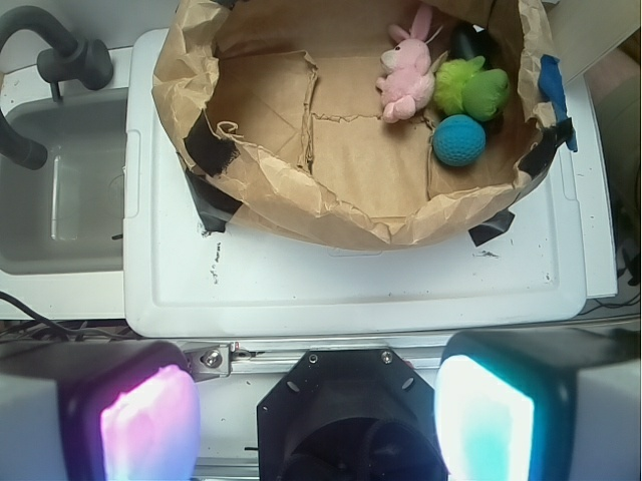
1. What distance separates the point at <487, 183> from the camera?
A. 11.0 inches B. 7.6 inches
A
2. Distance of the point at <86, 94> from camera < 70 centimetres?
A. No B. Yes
B
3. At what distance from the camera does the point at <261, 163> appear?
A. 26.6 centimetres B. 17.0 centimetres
B
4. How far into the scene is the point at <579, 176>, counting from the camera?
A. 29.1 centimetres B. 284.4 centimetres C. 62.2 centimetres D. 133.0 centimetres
A
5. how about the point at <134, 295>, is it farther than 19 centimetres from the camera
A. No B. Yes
B
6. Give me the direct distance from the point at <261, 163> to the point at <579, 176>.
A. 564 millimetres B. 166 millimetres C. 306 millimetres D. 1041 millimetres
C
